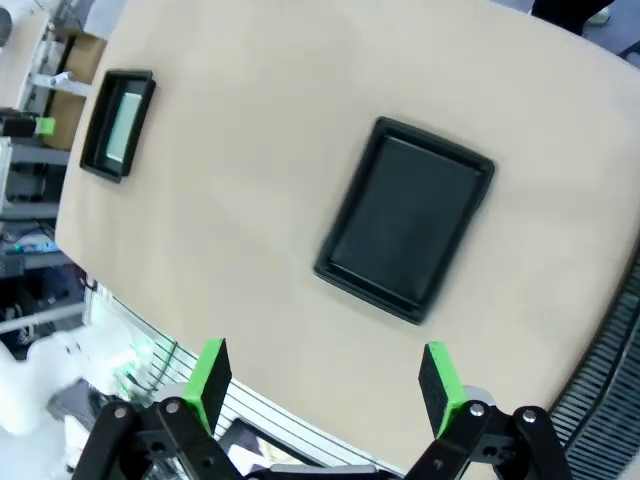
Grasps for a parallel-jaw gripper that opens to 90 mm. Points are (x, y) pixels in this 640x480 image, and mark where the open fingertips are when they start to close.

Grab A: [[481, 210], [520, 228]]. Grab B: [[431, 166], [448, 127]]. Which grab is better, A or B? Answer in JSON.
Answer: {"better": "B", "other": "finger_hits_object"}

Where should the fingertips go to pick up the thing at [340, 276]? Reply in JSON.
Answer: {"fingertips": [[343, 191], [368, 202]]}

